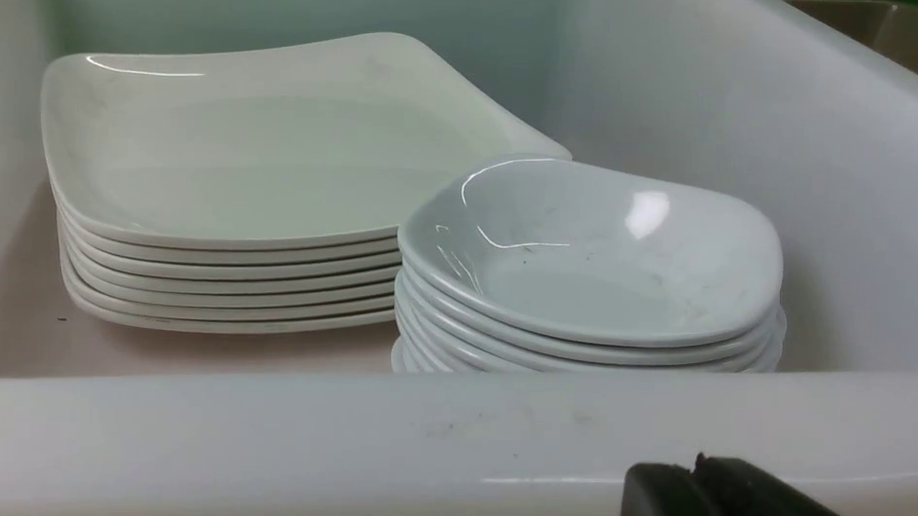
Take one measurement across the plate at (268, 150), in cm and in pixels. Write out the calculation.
Real size: about 24.3 cm
Edge pixels: (47, 161), (533, 127)
Size in the image = sqrt((533 - 47)^2 + (161 - 127)^2) = 487 px
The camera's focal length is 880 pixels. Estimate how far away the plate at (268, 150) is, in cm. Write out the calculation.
Depth = focal length * real size / size in the image = 880 * 24.3 / 487 = 43.9 cm
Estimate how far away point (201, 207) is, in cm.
41.7
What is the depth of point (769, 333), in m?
0.277
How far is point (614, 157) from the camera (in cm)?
50.3
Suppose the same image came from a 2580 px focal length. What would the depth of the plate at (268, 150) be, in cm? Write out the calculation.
Depth = focal length * real size / size in the image = 2580 * 24.3 / 487 = 128.7 cm
